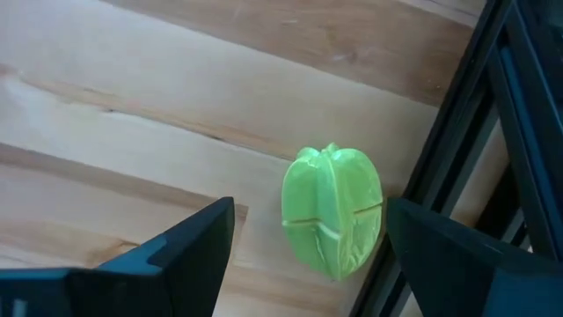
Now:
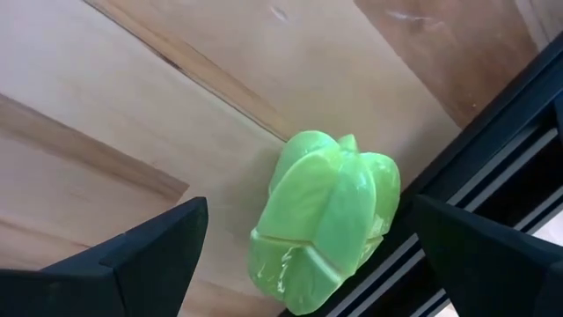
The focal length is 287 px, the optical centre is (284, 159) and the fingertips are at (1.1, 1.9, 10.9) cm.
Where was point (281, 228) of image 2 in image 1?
[296, 213]
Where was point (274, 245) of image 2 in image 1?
[300, 226]
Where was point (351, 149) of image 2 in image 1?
[330, 151]
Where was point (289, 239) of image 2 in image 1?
[304, 220]
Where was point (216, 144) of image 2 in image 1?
[255, 176]
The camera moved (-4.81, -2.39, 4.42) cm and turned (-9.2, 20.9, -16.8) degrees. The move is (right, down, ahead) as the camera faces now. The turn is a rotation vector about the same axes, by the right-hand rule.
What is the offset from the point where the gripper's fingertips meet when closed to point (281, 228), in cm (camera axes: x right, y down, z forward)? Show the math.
Same point in image 1: (296, 213)
Lens distortion: small
Without the rotation = (296, 213) rotated by (9.2, -20.9, 16.8) degrees = (180, 154)
Shift in x = 180 − 281 = -101 px
Pixels from centre = 180 − 284 = -104 px
Depth = (focal length × move right − pixels from centre × move ahead) ÷ shift = (287 × (-4.81) − (-104) × 4.42) ÷ (-101) = (-1380.47 − (-459.68)) ÷ (-101) = -920.79 ÷ (-101) = 9.1 cm
Right of the camera = (x − centre x) × depth ÷ focal length = (281 − 284) × 9.1 ÷ 287 = -0.1 cm
Down from the camera = (y − centre y) × depth ÷ focal length = (228 − 159) × 9.1 ÷ 287 = 2.2 cm
From the fingertips = (right, down, depth) − fingertips = (-0.1, 2.2, 9.1) − (1.1, 1.9, 10.9) = (-1.2, 0.3, -1.8) cm
Between the fingers? yes
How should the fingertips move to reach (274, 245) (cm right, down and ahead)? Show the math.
Same point in image 1: (300, 226)
Lens distortion: small
Without the rotation = (300, 226) rotated by (9.2, -20.9, 16.8) degrees = (180, 167)
Shift in x = 180 − 274 = -94 px
Pixels from centre = 180 − 284 = -104 px
Depth = (focal length × move right − pixels from centre × move ahead) ÷ shift = (287 × (-4.81) − (-104) × 4.42) ÷ (-94) = (-1380.47 − (-459.68)) ÷ (-94) = -920.79 ÷ (-94) = 9.8 cm
Right of the camera = (x − centre x) × depth ÷ focal length = (274 − 284) × 9.8 ÷ 287 = -0.3 cm
Down from the camera = (y − centre y) × depth ÷ focal length = (245 − 159) × 9.8 ÷ 287 = 2.9 cm
From the fingertips = (right, down, depth) − fingertips = (-0.3, 2.9, 9.8) − (1.1, 1.9, 10.9) = (-1.4, 1.0, -1.1) cm
Between the fingers? yes
